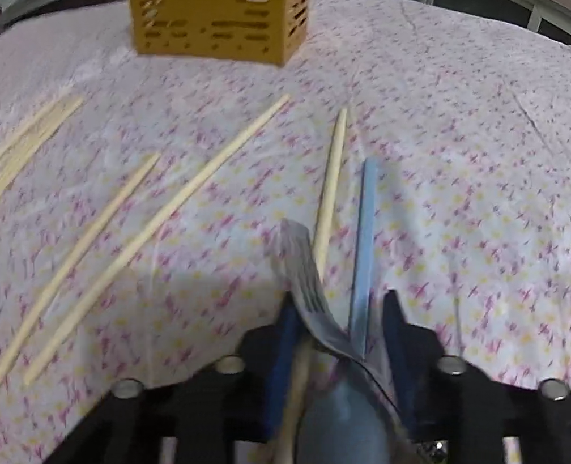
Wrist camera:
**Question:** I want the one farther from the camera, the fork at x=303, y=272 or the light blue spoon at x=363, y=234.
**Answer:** light blue spoon

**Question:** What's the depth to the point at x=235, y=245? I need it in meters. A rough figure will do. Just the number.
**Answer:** 0.16

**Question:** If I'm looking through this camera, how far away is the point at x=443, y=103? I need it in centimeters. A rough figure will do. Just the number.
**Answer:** 22

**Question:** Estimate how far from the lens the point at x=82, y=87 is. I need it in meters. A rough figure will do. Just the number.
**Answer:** 0.25

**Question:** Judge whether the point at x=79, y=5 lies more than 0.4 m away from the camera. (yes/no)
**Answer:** Yes.

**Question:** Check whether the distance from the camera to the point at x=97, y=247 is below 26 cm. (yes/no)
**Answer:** Yes.

